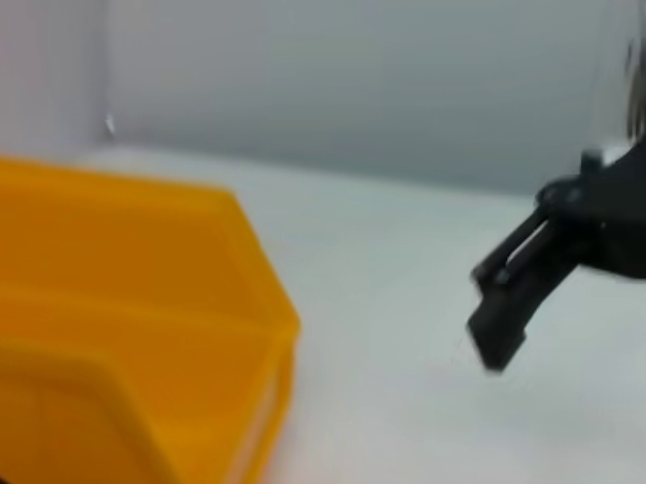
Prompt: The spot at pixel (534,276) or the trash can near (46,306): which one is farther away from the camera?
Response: The more distant is the trash can near (46,306).

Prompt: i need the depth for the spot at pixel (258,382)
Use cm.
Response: 43.4 centimetres from the camera.

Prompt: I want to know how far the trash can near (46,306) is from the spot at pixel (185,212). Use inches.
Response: 3.4 inches or so.

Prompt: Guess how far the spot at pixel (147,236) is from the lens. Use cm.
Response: It's 46.4 centimetres away.

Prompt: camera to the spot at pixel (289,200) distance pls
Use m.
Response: Roughly 0.745 metres.

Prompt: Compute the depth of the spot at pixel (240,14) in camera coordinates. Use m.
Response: Roughly 0.800 metres.

